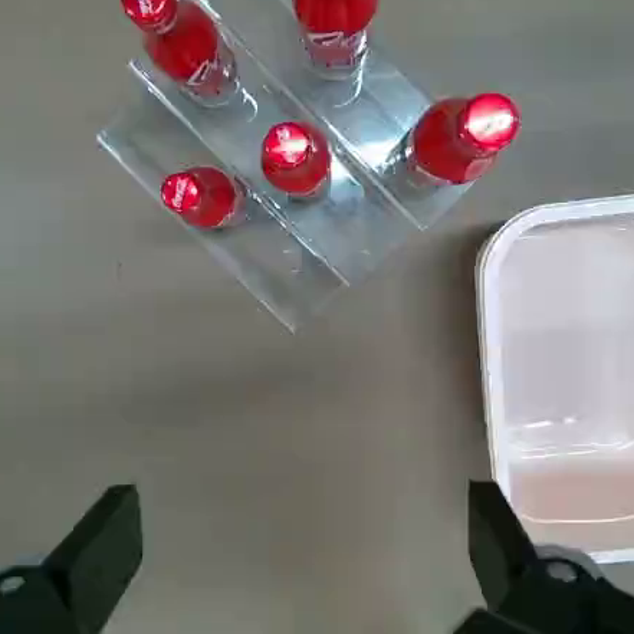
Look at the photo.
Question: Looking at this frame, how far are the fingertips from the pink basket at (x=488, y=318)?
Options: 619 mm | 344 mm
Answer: 344 mm

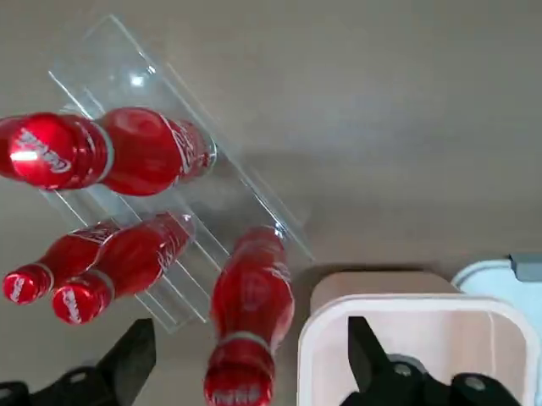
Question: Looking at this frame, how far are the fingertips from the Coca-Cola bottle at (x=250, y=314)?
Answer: 3 mm

